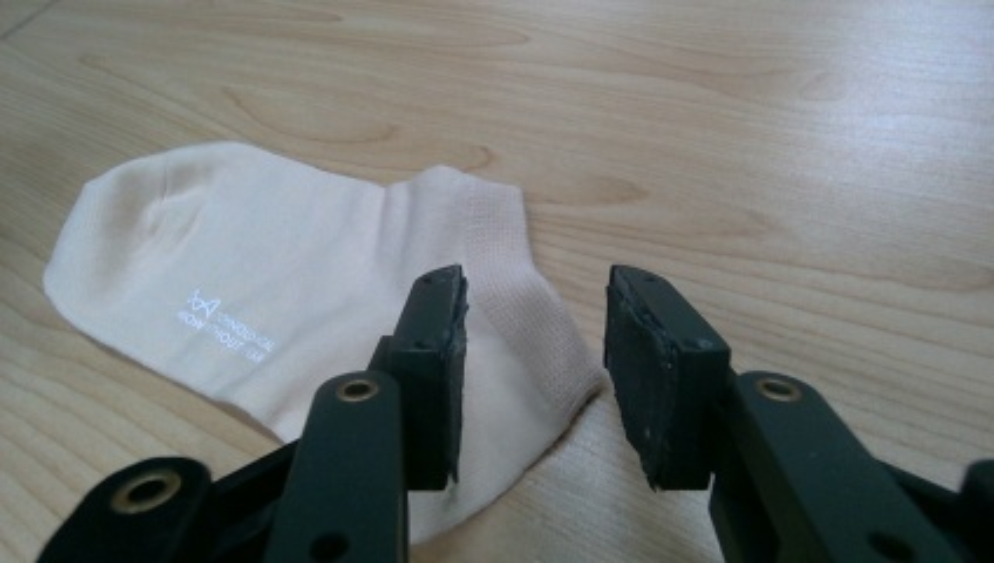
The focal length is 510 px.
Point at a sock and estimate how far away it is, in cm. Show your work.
Position in the image: (256, 282)
Opposite edges: (257, 421), (410, 182)
Apparent span = sqrt((410 - 257)^2 + (421 - 182)^2) = 284 px
Actual span ≈ 8.4 cm
Distance = focal length * actual span / apparent span = 510 * 8.4 / 284 = 15.1 cm
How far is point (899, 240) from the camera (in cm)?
12.4
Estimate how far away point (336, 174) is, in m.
0.179
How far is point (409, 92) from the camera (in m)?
0.196
